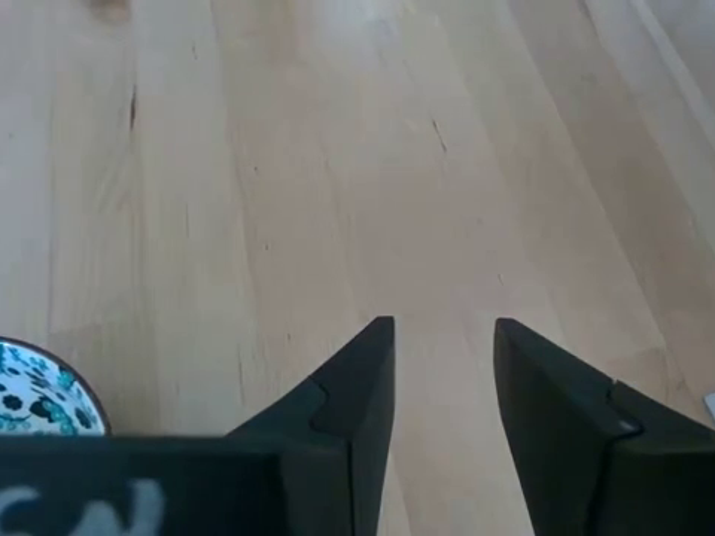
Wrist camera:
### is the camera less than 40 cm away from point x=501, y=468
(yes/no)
Yes

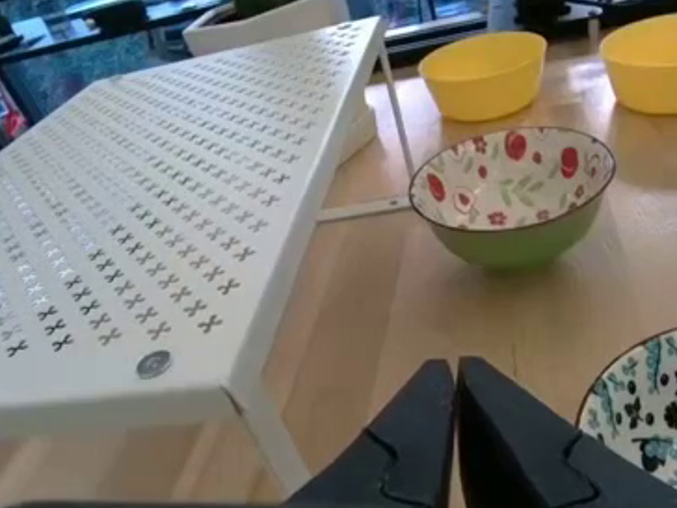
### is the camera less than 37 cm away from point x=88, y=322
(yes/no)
Yes

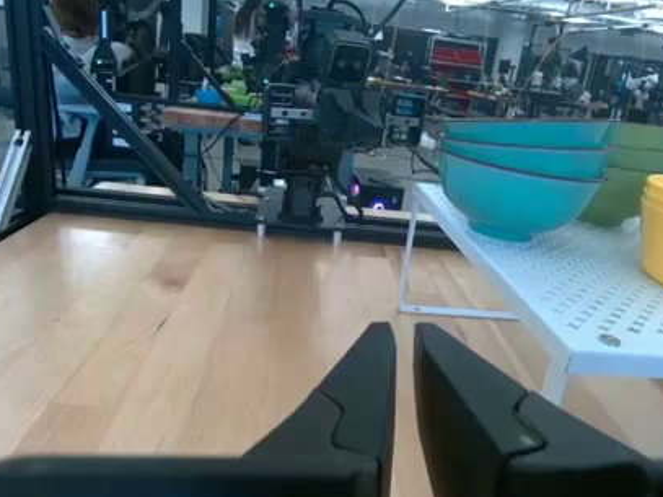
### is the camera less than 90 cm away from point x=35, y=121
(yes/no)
Yes

